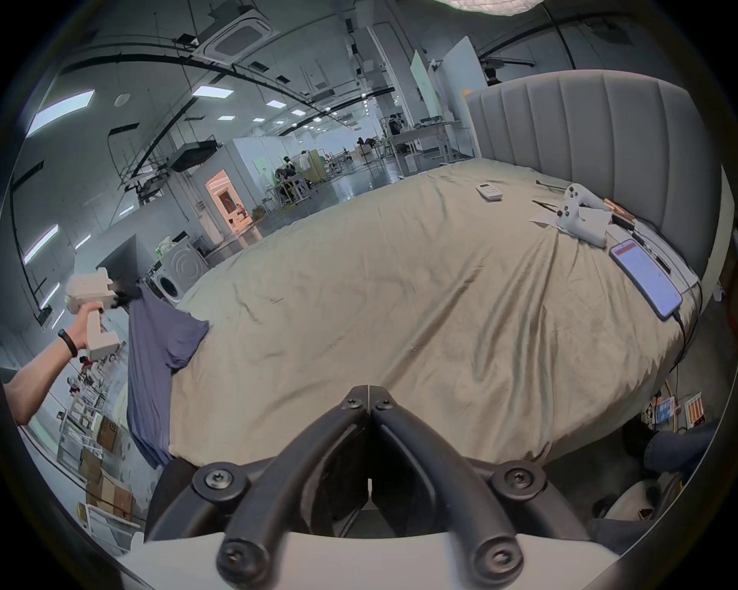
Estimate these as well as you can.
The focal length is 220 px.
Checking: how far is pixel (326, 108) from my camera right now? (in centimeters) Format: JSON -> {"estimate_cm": 516.6}
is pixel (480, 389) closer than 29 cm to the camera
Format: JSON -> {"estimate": true}
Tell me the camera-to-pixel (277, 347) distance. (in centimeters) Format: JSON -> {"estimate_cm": 35.6}
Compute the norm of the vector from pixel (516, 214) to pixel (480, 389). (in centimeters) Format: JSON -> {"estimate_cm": 41.4}
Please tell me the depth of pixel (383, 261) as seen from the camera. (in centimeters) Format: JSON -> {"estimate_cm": 44.2}
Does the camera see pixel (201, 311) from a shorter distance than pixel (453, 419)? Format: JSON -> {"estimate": false}
